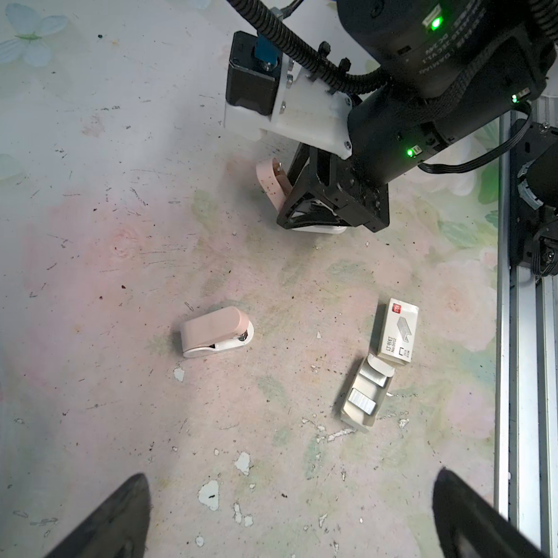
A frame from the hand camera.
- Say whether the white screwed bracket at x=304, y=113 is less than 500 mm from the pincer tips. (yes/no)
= Yes
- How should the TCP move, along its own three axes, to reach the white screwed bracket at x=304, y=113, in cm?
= 1.2 to the right / 10.0 up / 16.0 forward
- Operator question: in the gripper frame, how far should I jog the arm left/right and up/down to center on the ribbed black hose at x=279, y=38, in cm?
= 0.2 to the left / 12.9 up
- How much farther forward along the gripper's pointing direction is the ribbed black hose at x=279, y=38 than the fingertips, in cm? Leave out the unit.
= 13.5
